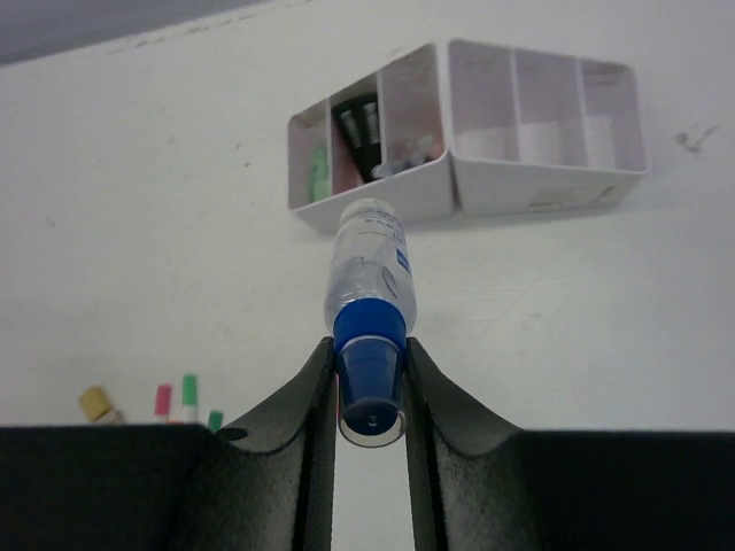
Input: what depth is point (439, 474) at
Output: 2.8 inches.
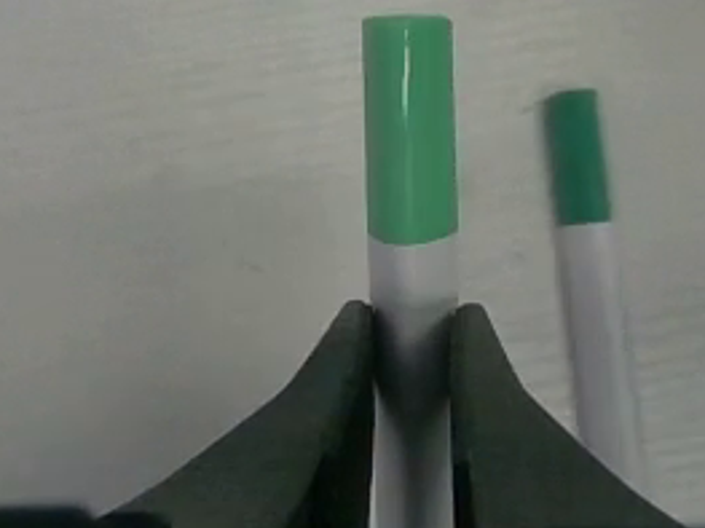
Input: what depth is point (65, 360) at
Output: 8.7 inches.
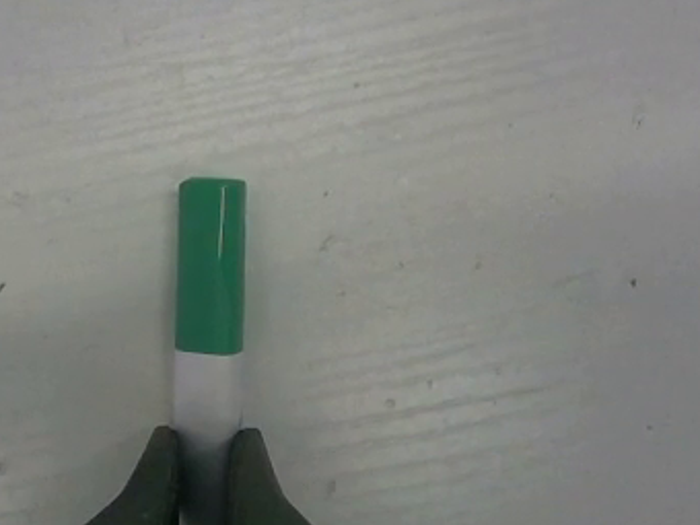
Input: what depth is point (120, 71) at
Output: 5.6 inches.
